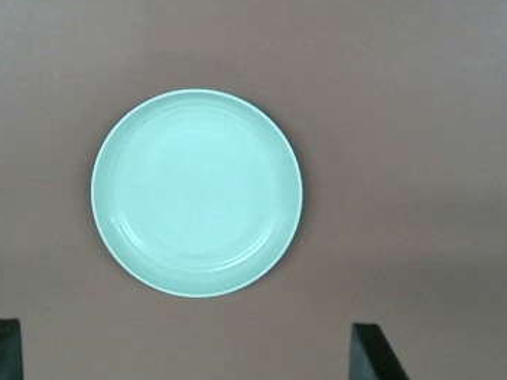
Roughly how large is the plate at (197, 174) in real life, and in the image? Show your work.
Actual size ≈ 19.8 cm
Edges: (91, 193), (301, 193)
Size in pixels = 301 - 91 = 210 px
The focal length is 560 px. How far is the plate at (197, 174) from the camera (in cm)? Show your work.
Distance from the camera = focal length * actual size / size in pixels = 560 * 19.8 / 210 = 52.8 cm
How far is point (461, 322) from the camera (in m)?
0.55
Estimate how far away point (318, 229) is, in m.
0.55
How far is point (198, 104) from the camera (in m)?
0.53
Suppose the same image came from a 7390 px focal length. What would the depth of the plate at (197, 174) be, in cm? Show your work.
Distance from the camera = focal length * actual size / size in pixels = 7390 * 19.8 / 210 = 696.8 cm
